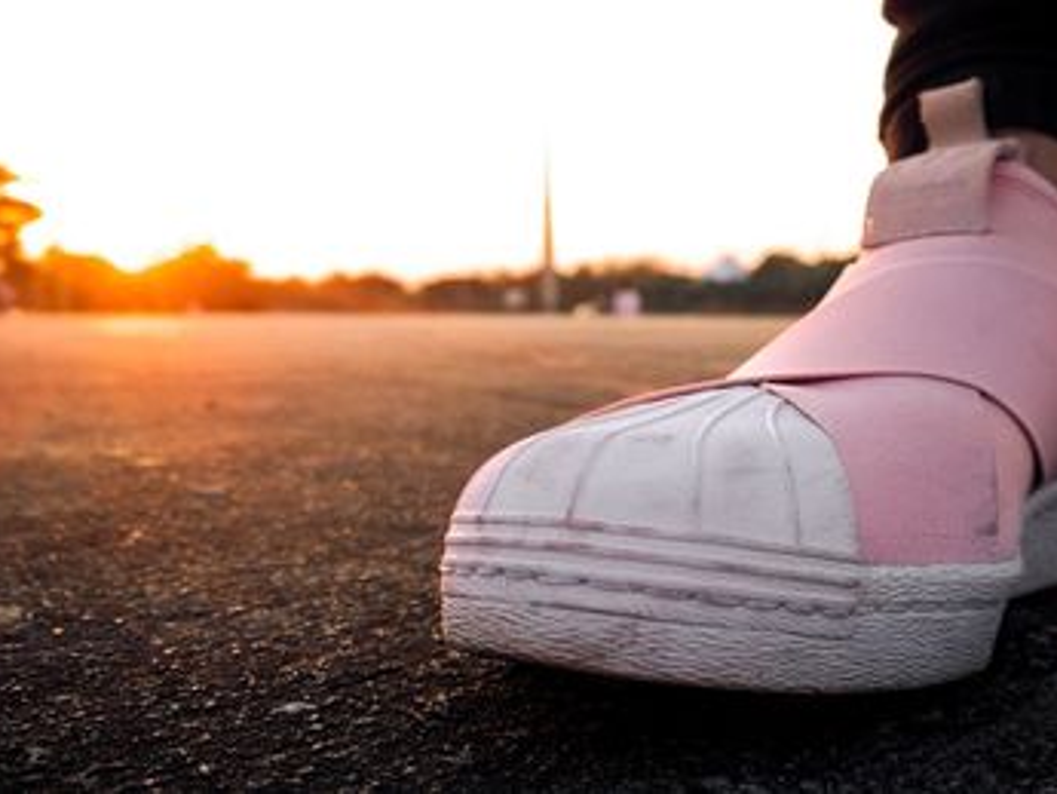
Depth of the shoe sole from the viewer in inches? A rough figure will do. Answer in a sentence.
Seen from the camera, the shoe sole lies at a depth of 15 in.
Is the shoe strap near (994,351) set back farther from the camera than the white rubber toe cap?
Yes.
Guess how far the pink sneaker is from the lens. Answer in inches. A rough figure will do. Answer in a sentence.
The pink sneaker lies at roughly 16 in from the camera.
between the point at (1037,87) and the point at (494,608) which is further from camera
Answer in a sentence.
From the camera's viewpoint, the farther of the point at (1037,87) and the point at (494,608) is the point at (1037,87).
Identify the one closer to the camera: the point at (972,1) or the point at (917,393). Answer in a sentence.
Depth-wise, of the point at (972,1) and the point at (917,393), the nearer is the point at (917,393).
